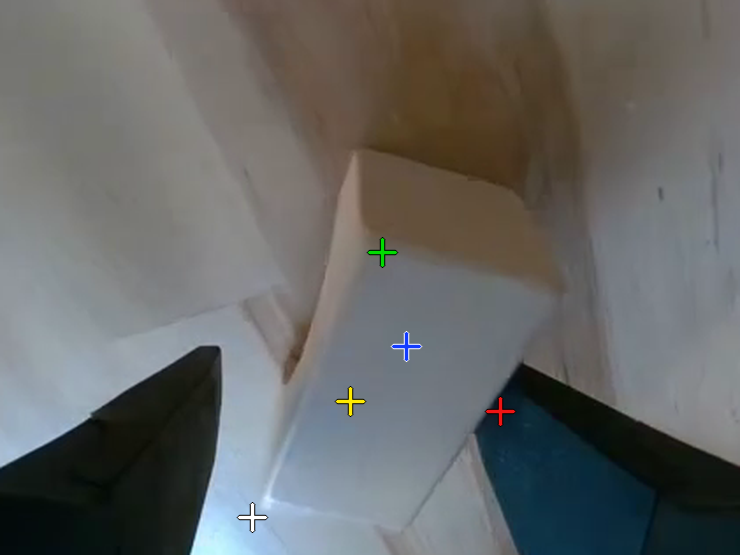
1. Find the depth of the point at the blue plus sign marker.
8.3 centimeters
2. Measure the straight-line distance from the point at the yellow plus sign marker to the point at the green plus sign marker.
2.8 centimeters
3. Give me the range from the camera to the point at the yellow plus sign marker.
8.9 centimeters
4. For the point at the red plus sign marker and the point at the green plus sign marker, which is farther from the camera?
the point at the red plus sign marker
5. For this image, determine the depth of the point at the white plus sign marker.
15.8 centimeters
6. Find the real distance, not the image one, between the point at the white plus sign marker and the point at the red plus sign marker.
9.4 centimeters
